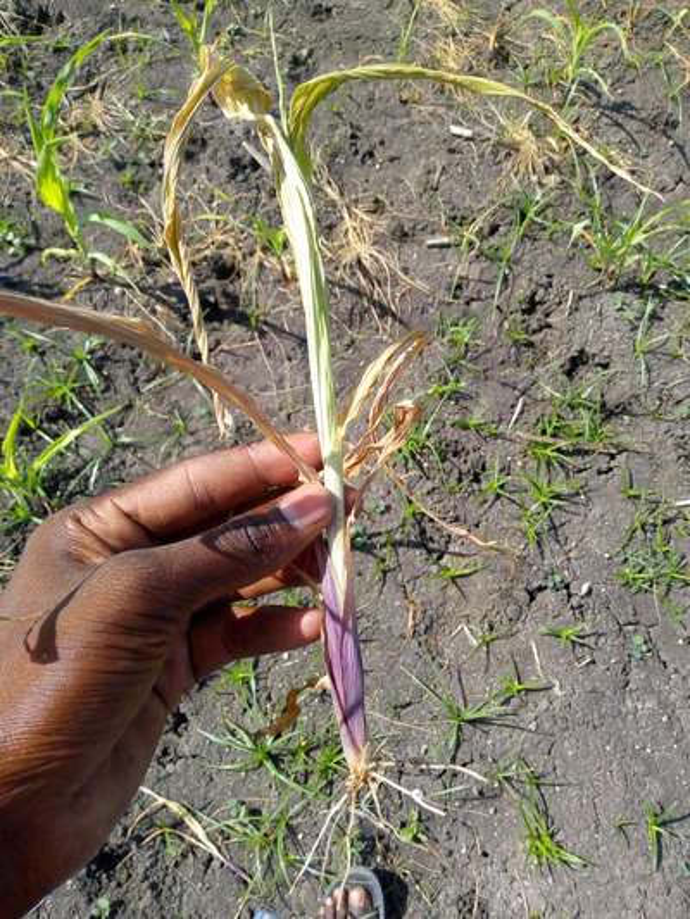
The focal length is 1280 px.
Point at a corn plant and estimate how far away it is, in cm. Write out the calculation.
Location: (50, 161)
Edge pixels: (61, 68), (83, 256)
Size in pixels = sqrt((83 - 61)^2 + (256 - 68)^2) = 189 px
True size ≈ 27.0 cm
Distance = focal length * true size / size in pixels = 1280 * 27.0 / 189 = 182.9 cm
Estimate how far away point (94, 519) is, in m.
1.570
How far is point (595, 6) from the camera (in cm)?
221.3
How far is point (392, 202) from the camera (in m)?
2.085
